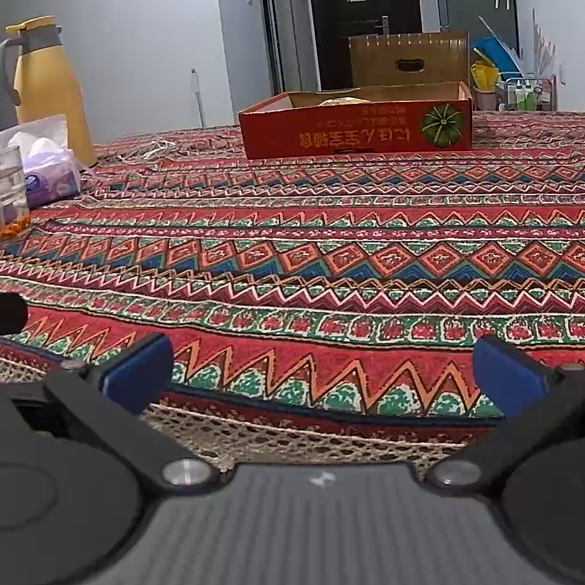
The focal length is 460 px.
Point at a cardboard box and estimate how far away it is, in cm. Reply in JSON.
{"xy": [421, 116], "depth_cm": 58.7}
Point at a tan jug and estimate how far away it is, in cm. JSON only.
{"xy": [46, 85], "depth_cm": 69.0}
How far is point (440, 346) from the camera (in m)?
0.23
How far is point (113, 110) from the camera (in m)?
3.25
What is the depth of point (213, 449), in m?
0.20
